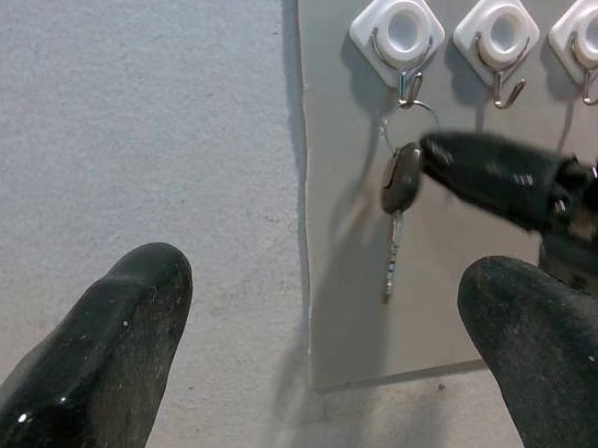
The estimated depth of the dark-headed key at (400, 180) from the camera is 21.5 cm.
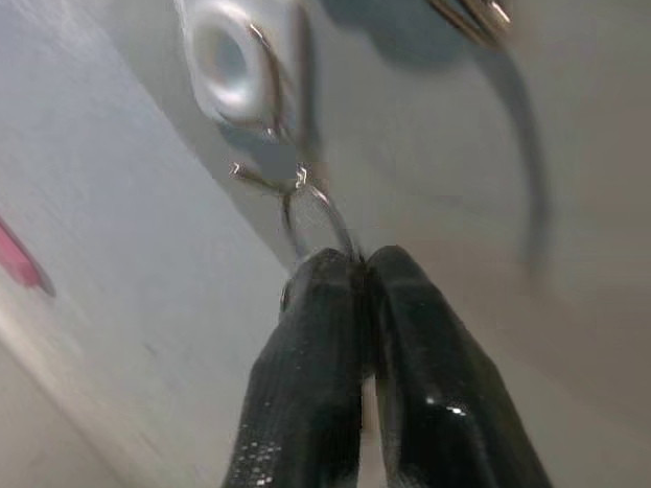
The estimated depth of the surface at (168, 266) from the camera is 24.8 cm.
